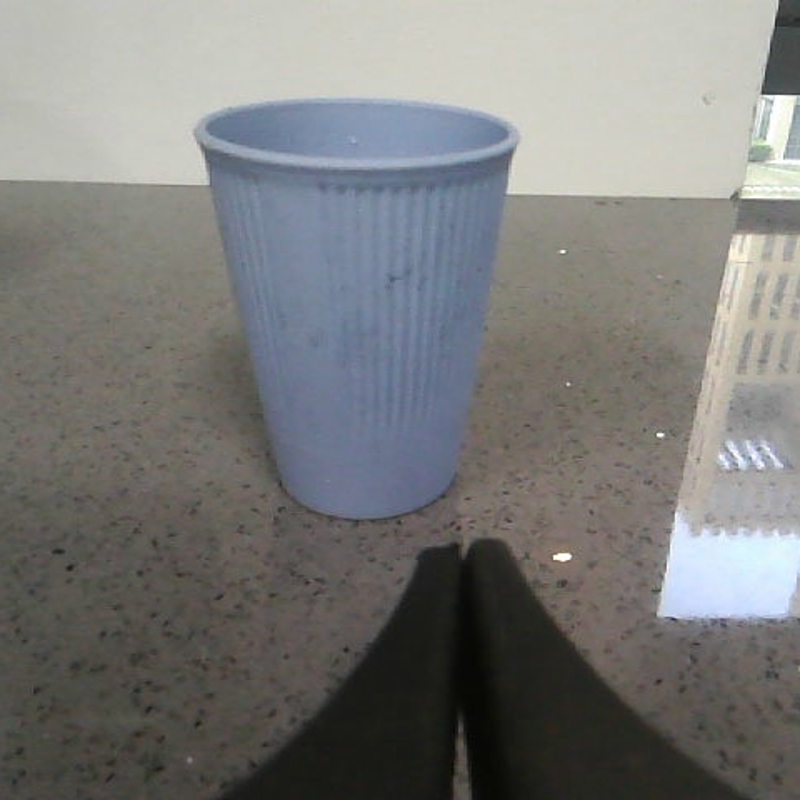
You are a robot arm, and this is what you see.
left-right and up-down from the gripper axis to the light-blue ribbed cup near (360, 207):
Left: 2.4 cm, up: 4.3 cm.
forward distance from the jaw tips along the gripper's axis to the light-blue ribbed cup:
8.7 cm.
